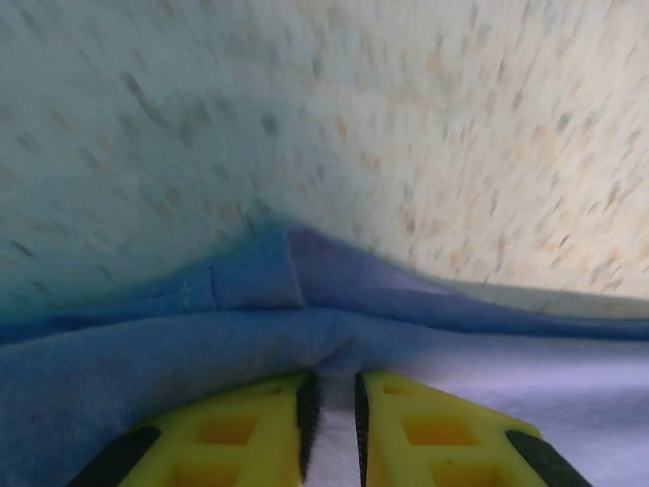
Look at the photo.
[request] Work out which of the point at (164, 371) and the point at (498, 259) is closer to the camera.
[reply] point at (164, 371)
[request] Kindly provide the distance between the point at (359, 415) and the point at (439, 199). (in millimeters)
[reply] 52
[request] What's the camera's distance to the point at (439, 199) in millimeters?
[reply] 93
[request] How far does the camera sit from the point at (304, 280) in millimeters?
[reply] 84
